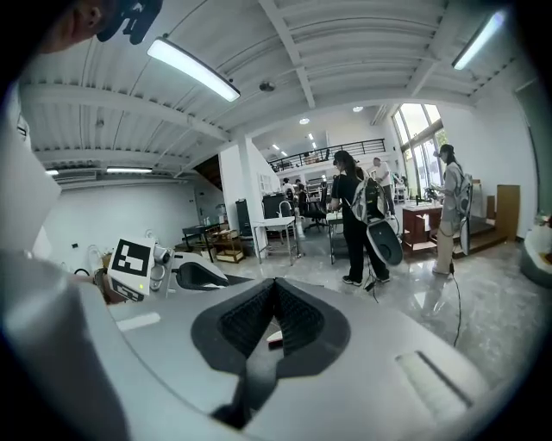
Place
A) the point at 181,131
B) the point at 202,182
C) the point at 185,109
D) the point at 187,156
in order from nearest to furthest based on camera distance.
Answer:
the point at 185,109 < the point at 181,131 < the point at 187,156 < the point at 202,182

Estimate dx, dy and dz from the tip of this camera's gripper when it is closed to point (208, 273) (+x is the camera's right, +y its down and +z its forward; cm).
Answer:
(-11.5, 5.1, 10.4)

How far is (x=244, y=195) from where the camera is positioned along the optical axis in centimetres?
371.1

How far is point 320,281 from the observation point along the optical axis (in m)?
1.685

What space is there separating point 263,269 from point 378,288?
5.993 feet

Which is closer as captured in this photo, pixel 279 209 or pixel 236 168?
pixel 279 209

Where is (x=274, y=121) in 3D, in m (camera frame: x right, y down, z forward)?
(-0.020, -1.839, 2.199)

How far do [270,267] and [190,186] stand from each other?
15.434ft

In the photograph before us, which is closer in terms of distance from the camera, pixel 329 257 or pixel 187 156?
pixel 329 257

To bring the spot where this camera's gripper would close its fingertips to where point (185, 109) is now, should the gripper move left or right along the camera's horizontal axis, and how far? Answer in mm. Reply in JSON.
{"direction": "left", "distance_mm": 1498}

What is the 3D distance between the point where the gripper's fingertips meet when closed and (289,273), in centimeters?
213.8

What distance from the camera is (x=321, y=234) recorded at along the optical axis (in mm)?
2789

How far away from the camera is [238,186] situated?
3539mm

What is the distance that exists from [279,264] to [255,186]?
1684 millimetres

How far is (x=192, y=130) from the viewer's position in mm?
2174

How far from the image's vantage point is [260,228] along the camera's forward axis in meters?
2.720

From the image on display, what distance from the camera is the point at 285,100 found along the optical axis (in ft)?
6.118

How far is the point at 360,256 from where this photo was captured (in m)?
1.343

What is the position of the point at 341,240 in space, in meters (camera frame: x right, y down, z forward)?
(1.233, 0.463, 2.258)

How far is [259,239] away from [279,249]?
511 mm

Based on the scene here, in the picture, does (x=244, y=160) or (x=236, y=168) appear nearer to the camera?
(x=244, y=160)

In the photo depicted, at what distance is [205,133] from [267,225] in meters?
2.191

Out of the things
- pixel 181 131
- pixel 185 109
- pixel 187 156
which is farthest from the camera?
pixel 187 156

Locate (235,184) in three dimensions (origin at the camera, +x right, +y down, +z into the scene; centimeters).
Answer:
(-111.6, -85.8, 344.1)

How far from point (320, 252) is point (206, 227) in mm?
2604

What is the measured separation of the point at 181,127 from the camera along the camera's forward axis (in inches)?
76.04

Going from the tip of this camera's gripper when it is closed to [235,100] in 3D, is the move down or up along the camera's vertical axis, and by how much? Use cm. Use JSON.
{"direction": "up", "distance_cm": 196.1}
